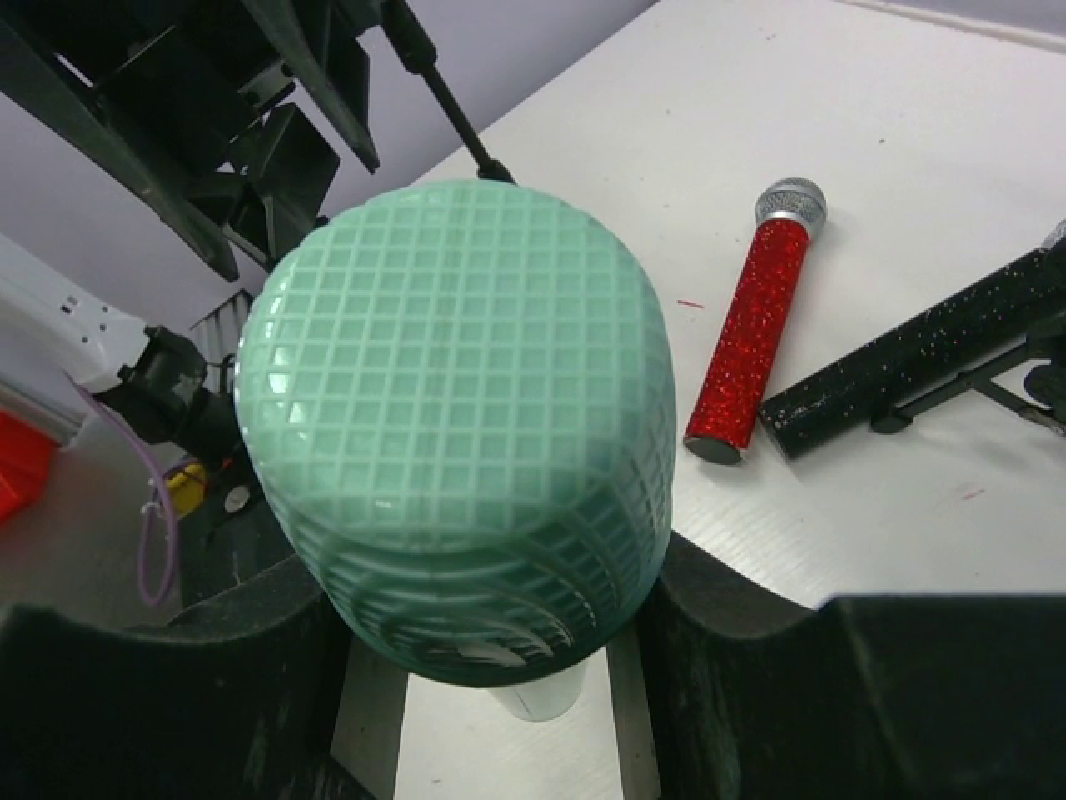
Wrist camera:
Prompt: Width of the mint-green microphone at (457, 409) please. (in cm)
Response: Maybe 4.4 centimetres.

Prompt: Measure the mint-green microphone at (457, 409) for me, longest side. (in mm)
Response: Somewhere around 62 millimetres.

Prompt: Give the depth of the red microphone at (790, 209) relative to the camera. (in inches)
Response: It's about 18.5 inches away.

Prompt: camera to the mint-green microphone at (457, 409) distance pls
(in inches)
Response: That's 2.4 inches.

